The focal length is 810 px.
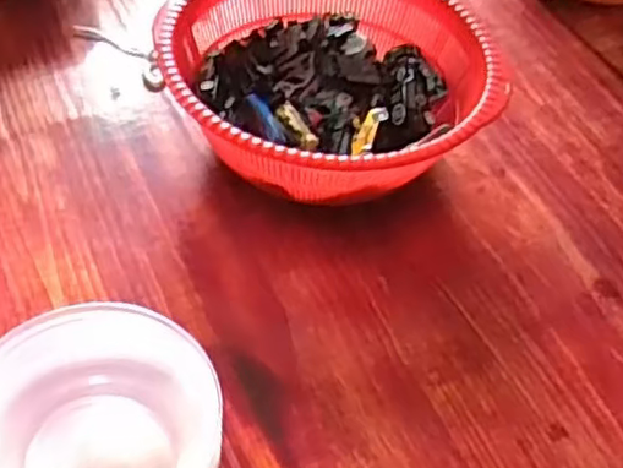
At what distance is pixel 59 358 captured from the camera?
0.376 metres

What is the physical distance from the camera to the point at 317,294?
545 mm

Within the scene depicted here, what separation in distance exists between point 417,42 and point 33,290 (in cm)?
34.9

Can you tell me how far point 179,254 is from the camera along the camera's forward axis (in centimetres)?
55.3

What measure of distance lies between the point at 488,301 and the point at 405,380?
0.292 ft

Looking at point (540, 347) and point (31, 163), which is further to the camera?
point (31, 163)

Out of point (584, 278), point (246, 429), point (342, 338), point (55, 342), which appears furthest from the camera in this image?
point (584, 278)

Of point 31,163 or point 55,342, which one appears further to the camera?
point 31,163

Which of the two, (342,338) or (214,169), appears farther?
(214,169)

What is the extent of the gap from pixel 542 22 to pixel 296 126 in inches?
13.12

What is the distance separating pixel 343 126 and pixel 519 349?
19.4cm

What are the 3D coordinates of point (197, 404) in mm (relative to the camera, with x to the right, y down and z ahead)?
(-55, 82, 385)

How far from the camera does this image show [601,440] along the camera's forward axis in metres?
0.490

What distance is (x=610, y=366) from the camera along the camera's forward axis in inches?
20.70

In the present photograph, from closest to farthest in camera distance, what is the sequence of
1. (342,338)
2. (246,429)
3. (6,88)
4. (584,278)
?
(246,429)
(342,338)
(584,278)
(6,88)

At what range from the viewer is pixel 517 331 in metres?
0.537

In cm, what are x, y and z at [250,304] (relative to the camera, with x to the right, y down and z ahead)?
(-4.0, 4.7, 53.2)

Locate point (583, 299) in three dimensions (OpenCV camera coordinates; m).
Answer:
(0.186, 0.045, 0.562)

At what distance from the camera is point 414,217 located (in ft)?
1.973

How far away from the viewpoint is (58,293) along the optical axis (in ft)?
1.706

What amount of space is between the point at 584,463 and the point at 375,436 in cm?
12.5

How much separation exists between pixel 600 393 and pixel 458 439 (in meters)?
0.101

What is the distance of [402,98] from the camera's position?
1.950 ft
